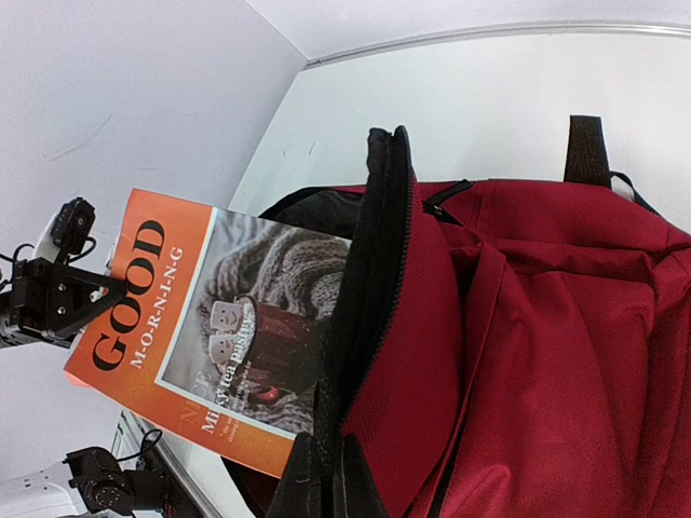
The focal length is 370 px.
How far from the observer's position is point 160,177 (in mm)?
551

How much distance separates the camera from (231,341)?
257 mm

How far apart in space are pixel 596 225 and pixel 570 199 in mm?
30

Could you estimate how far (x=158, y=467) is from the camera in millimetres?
463

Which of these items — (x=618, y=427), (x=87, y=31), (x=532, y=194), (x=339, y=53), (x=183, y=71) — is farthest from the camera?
(x=339, y=53)

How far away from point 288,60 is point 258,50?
74 millimetres

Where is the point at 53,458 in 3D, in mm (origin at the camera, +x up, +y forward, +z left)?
(-360, 470, 515)

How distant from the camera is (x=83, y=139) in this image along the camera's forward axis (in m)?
0.447

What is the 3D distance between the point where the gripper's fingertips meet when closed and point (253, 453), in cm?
16.1

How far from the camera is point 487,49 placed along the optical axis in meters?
0.397

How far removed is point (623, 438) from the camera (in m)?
0.197

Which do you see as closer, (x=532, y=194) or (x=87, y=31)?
(x=532, y=194)

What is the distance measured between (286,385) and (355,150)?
331 millimetres

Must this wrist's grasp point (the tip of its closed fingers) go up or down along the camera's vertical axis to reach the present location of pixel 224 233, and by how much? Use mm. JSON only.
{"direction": "up", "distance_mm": 72}

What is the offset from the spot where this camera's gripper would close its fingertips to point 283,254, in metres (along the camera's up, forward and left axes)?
(0.055, 0.179, 0.042)

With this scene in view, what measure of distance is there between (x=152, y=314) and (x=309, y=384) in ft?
0.446

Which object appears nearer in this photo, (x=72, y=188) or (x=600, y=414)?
(x=600, y=414)

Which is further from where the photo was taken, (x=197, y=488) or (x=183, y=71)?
(x=183, y=71)

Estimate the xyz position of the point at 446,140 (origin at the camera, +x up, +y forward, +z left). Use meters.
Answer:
(0.132, 0.388, -0.121)

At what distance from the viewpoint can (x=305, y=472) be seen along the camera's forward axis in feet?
0.245

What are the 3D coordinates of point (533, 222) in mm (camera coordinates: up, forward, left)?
(30, 275, -161)

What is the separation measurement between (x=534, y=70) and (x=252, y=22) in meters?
0.522

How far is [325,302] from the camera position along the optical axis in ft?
0.850

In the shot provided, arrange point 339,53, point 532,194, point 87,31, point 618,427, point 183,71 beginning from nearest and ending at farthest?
point 618,427, point 532,194, point 87,31, point 183,71, point 339,53

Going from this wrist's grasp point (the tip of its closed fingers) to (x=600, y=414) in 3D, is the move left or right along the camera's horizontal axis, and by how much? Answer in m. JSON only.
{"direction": "right", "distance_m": 0.187}

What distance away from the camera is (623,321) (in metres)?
0.208

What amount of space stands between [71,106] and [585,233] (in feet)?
2.120
